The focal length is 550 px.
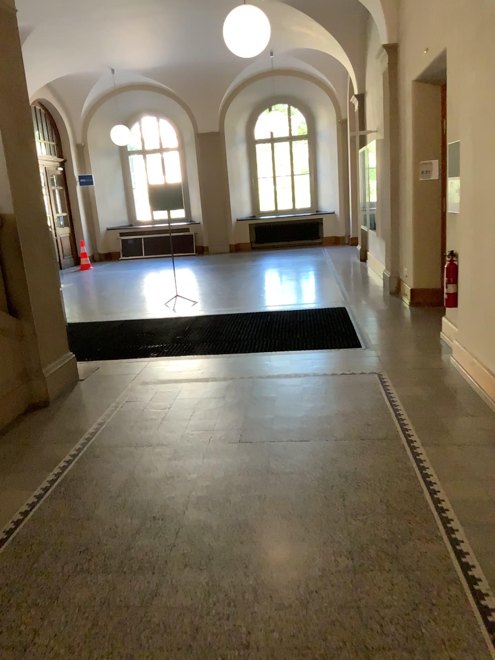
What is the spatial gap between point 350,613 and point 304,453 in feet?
4.20

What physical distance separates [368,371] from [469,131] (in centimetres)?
199

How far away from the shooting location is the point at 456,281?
14.6 feet

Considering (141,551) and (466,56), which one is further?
(466,56)

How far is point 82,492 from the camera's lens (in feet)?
9.82

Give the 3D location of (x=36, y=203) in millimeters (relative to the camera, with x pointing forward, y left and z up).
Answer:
(4309, 1652, 935)

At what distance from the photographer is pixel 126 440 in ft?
11.8

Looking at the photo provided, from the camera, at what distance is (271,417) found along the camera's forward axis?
3822 millimetres

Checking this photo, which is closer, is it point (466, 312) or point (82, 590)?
point (82, 590)

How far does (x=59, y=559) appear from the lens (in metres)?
2.44

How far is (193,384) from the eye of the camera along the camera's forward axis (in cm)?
460

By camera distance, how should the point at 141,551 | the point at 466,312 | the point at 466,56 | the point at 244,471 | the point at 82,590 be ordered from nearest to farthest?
1. the point at 82,590
2. the point at 141,551
3. the point at 244,471
4. the point at 466,56
5. the point at 466,312

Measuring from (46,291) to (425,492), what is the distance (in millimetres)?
3334

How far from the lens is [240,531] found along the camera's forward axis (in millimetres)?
2559

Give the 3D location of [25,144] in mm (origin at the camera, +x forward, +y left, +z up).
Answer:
(4227, 1700, 1374)

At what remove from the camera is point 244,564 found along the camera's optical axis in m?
2.32

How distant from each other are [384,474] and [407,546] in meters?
0.62

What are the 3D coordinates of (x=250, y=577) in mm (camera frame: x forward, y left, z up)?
(2244, -15, -1042)

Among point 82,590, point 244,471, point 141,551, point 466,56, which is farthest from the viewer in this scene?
point 466,56

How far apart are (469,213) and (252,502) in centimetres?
270

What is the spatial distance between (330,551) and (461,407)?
1.85 m

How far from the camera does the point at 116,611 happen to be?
2111 mm
